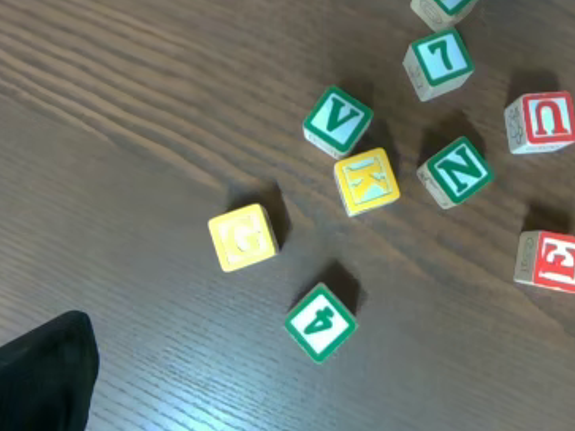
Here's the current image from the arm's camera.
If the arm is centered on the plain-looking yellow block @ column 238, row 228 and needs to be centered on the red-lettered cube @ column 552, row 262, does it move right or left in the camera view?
right
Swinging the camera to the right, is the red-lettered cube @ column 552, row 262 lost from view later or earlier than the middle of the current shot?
later
